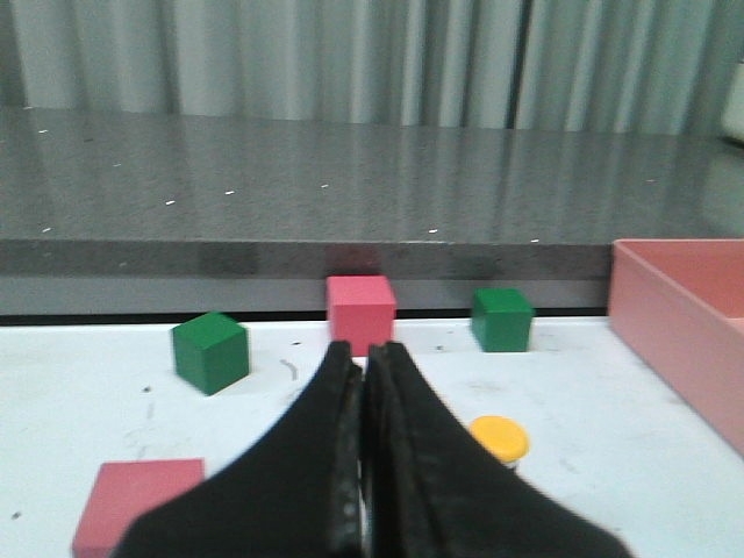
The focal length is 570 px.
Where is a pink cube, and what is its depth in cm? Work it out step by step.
Location: (360, 299)
Endpoints: (361, 276), (361, 355)
Apparent span = 355 - 276 = 79 px
Physical span: about 8.0 cm
Distance from the camera = focal length * physical span / apparent span = 570 * 8.0 / 79 = 57.7 cm
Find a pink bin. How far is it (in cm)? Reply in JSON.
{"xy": [678, 290], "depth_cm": 51.6}
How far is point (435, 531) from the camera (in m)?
0.062
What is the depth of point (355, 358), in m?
0.558
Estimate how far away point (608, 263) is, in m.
0.636
